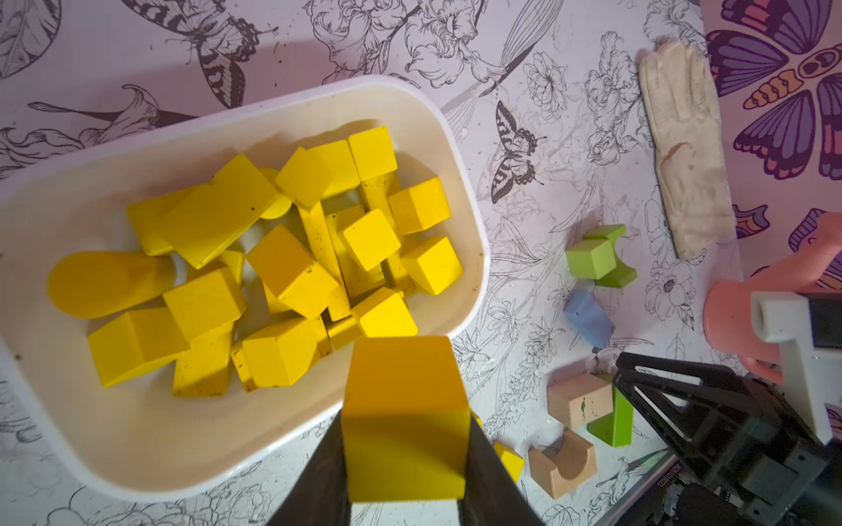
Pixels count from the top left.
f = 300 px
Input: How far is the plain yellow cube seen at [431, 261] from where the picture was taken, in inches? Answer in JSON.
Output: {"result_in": 8.3}
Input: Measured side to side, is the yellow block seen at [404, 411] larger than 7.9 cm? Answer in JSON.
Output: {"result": false}
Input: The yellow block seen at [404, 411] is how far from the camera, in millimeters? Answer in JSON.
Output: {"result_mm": 72}
